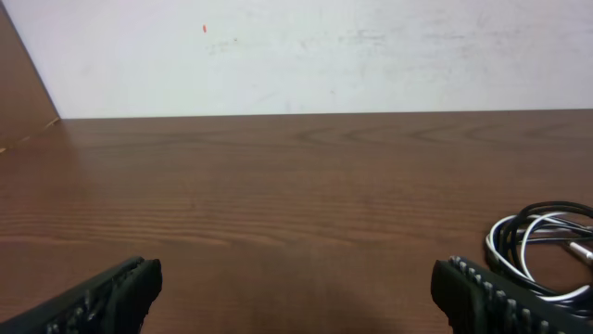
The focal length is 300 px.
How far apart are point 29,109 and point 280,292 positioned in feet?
2.081

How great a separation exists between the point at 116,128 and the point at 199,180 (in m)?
0.292

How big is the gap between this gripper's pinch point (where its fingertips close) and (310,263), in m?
0.214

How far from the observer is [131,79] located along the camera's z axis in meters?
0.594

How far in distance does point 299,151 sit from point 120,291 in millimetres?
421

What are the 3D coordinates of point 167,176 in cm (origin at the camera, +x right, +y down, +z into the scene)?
(-19.3, 1.4, 44.0)

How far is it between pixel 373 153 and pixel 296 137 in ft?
0.448

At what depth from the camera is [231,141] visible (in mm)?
528

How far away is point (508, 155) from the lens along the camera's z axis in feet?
1.496

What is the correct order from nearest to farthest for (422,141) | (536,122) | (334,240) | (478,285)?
(478,285) → (334,240) → (422,141) → (536,122)

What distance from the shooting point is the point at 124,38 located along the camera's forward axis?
0.553m

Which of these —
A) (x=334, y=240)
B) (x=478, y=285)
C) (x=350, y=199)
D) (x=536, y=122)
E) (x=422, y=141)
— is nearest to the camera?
(x=478, y=285)

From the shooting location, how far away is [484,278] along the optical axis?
7.5 centimetres

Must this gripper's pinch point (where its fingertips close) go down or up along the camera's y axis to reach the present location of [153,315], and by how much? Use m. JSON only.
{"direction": "down", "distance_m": 0.094}

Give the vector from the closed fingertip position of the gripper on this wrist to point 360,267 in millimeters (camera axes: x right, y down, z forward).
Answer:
(61, 64, 197)

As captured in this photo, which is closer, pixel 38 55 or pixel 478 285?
pixel 478 285

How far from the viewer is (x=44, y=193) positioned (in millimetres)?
416

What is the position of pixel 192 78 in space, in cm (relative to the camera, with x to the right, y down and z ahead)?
(-20.9, -17.4, 58.8)

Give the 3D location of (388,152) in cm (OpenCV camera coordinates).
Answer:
(14.2, -2.3, 47.4)

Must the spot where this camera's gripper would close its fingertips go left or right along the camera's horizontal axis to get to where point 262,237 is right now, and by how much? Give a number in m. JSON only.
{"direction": "left", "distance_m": 0.039}

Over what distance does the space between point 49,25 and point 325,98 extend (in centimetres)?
52.8

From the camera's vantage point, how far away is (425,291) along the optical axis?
0.267 m

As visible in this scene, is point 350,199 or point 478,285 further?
point 350,199

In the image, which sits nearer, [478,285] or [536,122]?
[478,285]

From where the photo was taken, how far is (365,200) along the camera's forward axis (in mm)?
378

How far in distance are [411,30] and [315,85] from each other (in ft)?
0.644

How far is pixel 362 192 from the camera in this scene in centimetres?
39.1
